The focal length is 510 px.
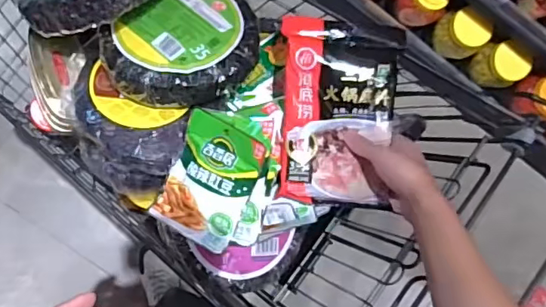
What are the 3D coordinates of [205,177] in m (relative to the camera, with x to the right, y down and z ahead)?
(-0.084, 0.030, 0.618)

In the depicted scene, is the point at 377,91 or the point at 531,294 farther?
the point at 377,91

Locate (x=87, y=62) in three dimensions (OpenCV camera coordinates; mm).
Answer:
(-252, -122, 675)

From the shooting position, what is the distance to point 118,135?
62.8cm

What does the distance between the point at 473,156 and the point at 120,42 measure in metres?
0.461

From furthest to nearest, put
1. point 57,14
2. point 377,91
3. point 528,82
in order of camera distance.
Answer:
1. point 528,82
2. point 377,91
3. point 57,14

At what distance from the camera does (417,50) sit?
132.7 cm

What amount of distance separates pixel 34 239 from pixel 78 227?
0.389ft

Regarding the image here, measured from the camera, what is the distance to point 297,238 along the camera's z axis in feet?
2.444

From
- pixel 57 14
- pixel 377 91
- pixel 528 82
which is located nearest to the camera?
pixel 57 14

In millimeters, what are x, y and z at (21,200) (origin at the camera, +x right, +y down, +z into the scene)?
(-642, 120, 1236)

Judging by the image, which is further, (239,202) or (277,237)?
(277,237)

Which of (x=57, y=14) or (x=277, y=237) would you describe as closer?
(x=57, y=14)

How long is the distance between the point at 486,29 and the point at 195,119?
877mm

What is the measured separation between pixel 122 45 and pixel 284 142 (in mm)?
231

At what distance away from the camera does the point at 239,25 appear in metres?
0.660

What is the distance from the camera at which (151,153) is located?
24.82 inches

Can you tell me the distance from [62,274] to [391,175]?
98.1cm

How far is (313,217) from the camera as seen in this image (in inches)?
26.21

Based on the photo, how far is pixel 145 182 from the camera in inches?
26.72

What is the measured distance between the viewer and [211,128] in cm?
61.6

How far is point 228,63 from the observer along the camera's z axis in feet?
2.059

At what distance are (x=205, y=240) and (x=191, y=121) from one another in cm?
14.7
